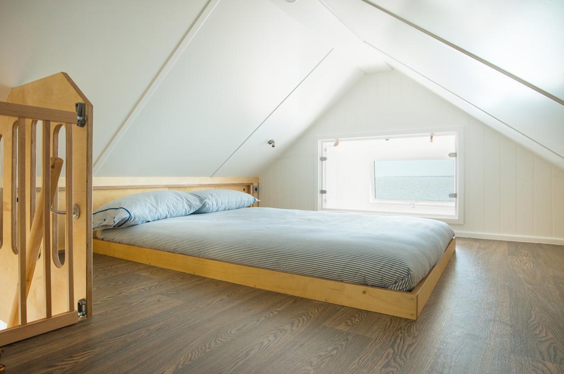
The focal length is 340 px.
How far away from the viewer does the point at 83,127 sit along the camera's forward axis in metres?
1.47

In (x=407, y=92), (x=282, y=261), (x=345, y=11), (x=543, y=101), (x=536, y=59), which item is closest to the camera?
(x=536, y=59)

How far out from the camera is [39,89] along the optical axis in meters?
1.74

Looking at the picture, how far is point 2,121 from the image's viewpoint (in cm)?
200

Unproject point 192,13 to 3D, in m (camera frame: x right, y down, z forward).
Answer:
(-0.58, -1.12, 2.17)

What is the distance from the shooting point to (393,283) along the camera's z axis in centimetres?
151

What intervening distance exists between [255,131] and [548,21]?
3209 mm

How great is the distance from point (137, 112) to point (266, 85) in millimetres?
1269

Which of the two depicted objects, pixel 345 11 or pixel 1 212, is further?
pixel 345 11

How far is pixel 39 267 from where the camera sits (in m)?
1.78

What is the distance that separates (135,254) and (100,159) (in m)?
0.89

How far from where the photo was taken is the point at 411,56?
2.38 meters

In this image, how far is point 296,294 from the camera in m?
1.74

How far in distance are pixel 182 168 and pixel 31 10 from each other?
2.09 meters

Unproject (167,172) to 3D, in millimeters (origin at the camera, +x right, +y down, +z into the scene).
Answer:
(-1192, -153, 3510)

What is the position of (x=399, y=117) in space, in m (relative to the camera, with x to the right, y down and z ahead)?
(1.38, -0.82, 3.96)

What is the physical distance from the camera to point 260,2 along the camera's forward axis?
7.85 ft

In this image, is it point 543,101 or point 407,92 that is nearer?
point 543,101

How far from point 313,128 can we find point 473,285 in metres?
3.04

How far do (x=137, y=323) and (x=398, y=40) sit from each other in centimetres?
210

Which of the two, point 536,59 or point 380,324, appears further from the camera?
point 380,324

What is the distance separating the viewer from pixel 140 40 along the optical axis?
211cm

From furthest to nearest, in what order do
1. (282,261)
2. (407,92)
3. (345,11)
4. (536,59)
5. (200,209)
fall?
1. (407,92)
2. (200,209)
3. (345,11)
4. (282,261)
5. (536,59)
